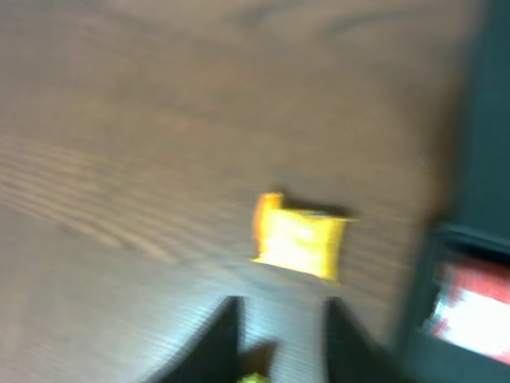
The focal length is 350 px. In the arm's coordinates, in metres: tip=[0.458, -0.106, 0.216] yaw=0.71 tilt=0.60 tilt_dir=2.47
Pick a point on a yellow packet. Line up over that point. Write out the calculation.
Yellow packet: pixel (298, 234)
Going straight down, the gripper lands at: (309, 263)
Offset right in the picture ≈ -0.009 m
Offset up in the picture ≈ 0.025 m
Picture right, in the arm's axes = (cos(yaw), sin(yaw)) = (cos(0.71), sin(0.71)) = (0.758, 0.652)
Picture up, in the arm's axes = (-sin(yaw), cos(yaw)) = (-0.652, 0.758)
Move = offset right × picture right + offset up × picture up = -0.009 × (0.758, 0.652) + 0.025 × (-0.652, 0.758) = (-0.023, 0.013) m
New position = tip + move = (0.458, -0.106) + (-0.023, 0.013) = (0.435, -0.093) m
Length of the move = √((-0.023)² + 0.013²) = 0.026 m
Lined up to begin with (within 0.02 m)? 0.026 ≥ 0.02, so no
